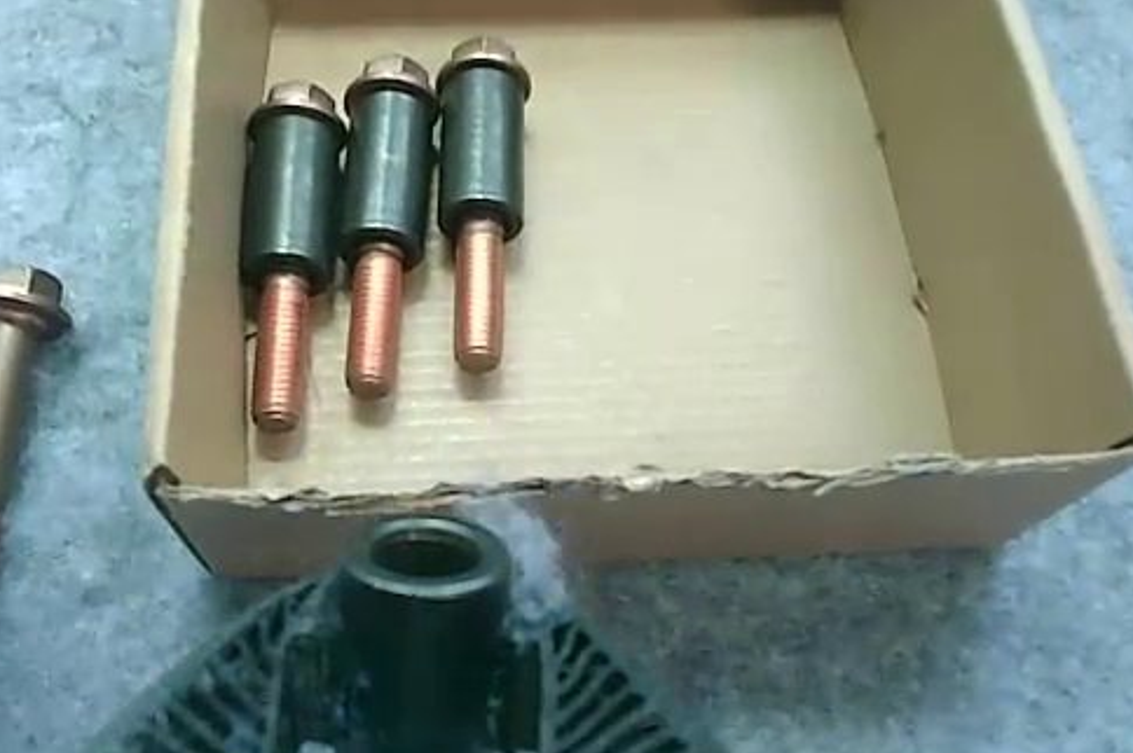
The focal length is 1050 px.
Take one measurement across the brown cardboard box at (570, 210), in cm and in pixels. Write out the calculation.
True size ≈ 15.2 cm
Endpoints: (165, 210), (1099, 210)
Apparent size = 1099 − 165 = 934 px
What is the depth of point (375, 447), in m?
0.21
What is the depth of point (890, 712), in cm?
19.0
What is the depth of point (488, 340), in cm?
20.6
